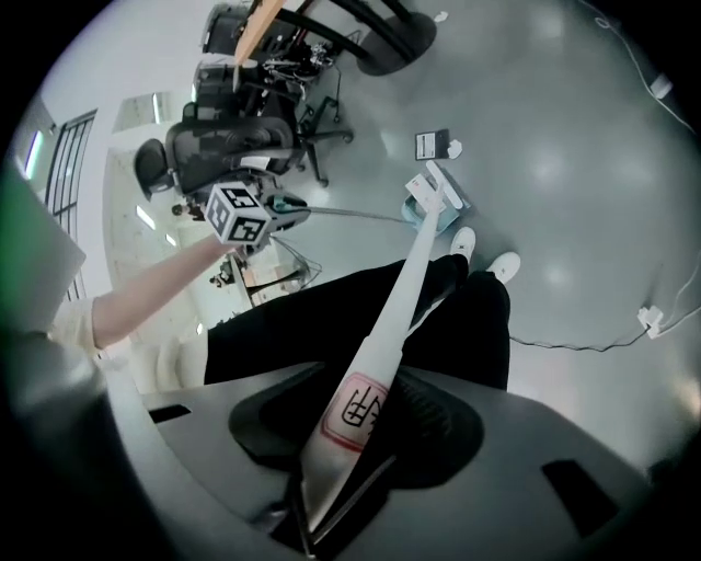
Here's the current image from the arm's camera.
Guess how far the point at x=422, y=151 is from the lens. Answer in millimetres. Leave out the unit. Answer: 661
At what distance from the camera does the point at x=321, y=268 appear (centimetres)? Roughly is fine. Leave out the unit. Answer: 162
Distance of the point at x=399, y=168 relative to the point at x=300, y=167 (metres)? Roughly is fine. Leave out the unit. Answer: 0.99
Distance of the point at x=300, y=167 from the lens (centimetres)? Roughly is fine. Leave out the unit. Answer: 129
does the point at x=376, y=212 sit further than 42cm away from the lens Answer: Yes.
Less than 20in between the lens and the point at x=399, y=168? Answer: No.
